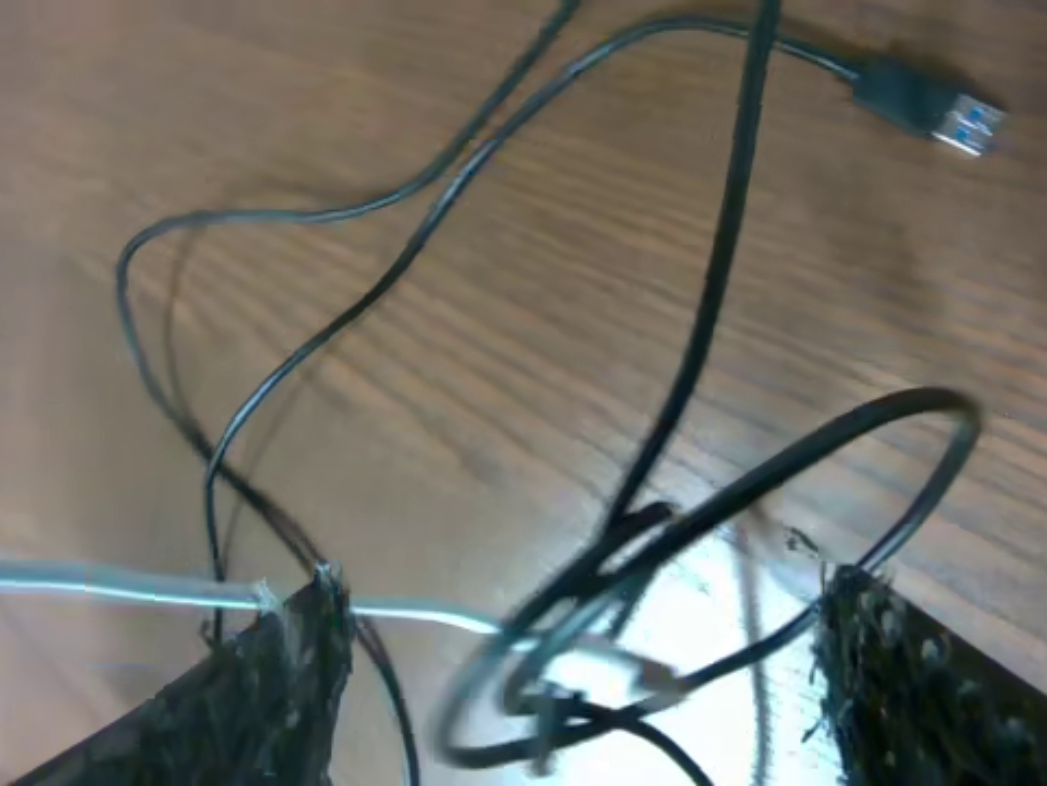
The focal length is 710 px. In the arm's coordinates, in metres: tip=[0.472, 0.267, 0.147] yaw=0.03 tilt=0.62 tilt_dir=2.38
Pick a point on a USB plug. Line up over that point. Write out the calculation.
USB plug: at (915, 99)
Where the gripper would land: (778, 496)
Error right in the picture ≈ 0.041 m
Error up in the picture ≈ 0.119 m
Picture right, in the arm's axes = (cos(yaw), sin(yaw)) = (cos(0.03), sin(0.03)) = (1.000, 0.030)
Picture up, in the arm's axes = (-sin(yaw), cos(yaw)) = (-0.030, 1.000)
Move = error right × picture right + error up × picture up = 0.041 × (1.000, 0.030) + 0.119 × (-0.030, 1.000) = (0.037, 0.120) m
Target = tip + move = (0.472, 0.267) + (0.037, 0.120) = (0.509, 0.387) m
Distance to move = √(0.037² + 0.120²) = 0.126 m
Lined up to begin with (within 0.02 m)? 0.126 ≥ 0.02, so no
